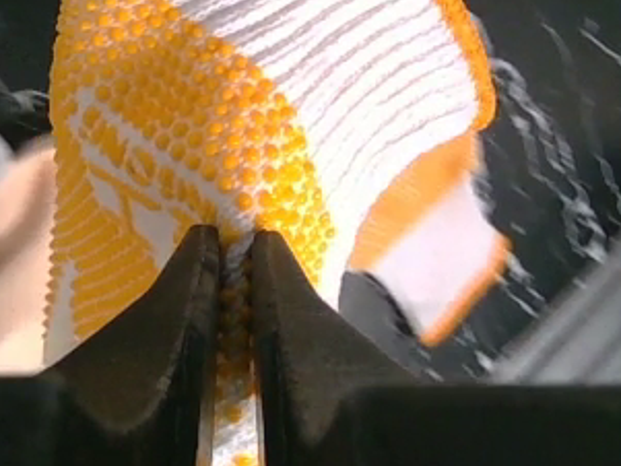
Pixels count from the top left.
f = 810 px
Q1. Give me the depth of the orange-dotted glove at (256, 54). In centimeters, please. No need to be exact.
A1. 15 cm.

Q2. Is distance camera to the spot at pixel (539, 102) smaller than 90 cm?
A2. Yes.

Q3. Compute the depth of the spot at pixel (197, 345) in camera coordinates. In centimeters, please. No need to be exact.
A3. 9 cm.

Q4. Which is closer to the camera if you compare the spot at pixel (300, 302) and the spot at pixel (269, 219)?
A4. The spot at pixel (300, 302).

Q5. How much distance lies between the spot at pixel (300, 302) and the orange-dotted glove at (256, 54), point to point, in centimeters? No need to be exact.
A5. 6 cm.

